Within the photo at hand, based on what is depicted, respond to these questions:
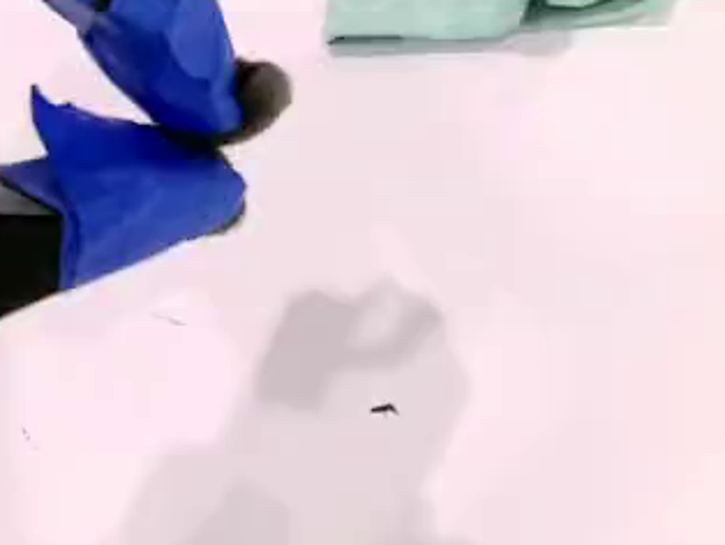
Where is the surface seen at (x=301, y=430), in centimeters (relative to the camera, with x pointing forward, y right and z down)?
(18.8, -1.2, 3.3)

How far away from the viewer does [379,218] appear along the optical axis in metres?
0.190

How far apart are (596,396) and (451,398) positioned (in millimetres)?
25

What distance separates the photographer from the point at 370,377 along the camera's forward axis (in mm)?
183

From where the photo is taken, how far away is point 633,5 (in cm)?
17.2

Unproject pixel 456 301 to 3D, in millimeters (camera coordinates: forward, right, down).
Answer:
(177, 16, 5)

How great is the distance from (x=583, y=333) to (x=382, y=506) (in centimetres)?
4.8

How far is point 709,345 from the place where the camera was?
0.153m

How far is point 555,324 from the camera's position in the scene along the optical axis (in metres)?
0.167

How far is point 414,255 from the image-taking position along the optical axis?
0.184 m

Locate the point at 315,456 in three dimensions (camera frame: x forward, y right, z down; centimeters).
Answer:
(18.5, -0.9, 3.7)

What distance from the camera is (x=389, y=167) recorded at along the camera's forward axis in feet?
0.629

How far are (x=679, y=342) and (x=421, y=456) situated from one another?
0.048 metres

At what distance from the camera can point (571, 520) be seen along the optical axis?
15.8cm

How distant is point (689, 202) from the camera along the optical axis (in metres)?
0.160

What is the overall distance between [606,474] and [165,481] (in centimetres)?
9.1

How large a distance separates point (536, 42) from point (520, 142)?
0.021m

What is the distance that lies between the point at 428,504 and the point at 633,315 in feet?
0.160
